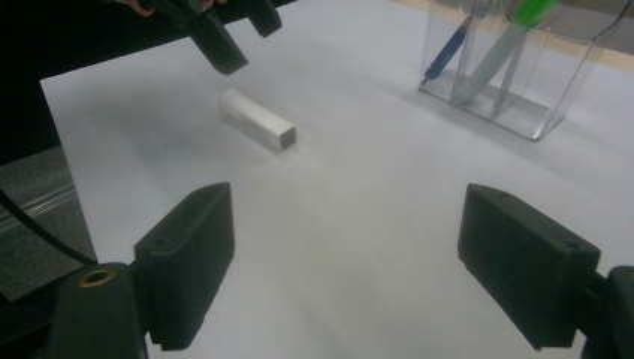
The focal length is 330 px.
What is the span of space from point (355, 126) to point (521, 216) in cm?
23.2

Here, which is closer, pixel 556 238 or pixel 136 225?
pixel 556 238

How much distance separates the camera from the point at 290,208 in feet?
0.79

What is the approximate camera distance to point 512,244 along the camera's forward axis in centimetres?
7.8

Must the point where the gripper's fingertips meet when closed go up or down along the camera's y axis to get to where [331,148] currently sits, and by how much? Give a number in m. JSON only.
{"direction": "up", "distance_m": 0.033}

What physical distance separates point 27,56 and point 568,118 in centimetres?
145.0

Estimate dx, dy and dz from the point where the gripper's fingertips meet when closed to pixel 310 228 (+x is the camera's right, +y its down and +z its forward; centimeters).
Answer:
(-1.3, 2.7, 11.4)

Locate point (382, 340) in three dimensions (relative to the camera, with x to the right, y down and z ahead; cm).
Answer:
(3.5, 8.6, 17.3)

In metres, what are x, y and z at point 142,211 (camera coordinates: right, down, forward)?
(-0.132, 0.025, 0.247)

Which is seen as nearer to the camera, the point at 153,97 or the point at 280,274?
the point at 280,274

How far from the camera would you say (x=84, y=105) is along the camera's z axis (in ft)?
1.18

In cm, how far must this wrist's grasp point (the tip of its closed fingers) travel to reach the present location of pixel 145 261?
6.5

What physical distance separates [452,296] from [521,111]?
17.3 cm

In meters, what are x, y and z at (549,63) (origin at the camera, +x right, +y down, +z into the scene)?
(0.168, -0.083, 0.232)

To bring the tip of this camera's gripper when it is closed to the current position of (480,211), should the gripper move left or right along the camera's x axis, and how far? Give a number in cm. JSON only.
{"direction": "right", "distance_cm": 3.7}

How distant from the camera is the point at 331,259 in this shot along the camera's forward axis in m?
0.21

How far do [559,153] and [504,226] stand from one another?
0.780 feet

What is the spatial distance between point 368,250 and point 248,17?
0.23m

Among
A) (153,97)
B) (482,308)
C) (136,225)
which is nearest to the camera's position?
(482,308)

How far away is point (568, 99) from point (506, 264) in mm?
243

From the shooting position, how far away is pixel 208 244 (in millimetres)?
82

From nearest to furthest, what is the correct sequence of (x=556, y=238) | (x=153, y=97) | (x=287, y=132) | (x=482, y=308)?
(x=556, y=238) → (x=482, y=308) → (x=287, y=132) → (x=153, y=97)

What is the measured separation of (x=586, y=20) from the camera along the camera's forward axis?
9.57 inches

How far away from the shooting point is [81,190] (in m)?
0.27

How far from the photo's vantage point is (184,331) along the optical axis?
0.07 metres

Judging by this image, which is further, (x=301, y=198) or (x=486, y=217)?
(x=301, y=198)

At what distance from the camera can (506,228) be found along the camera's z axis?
8.0cm
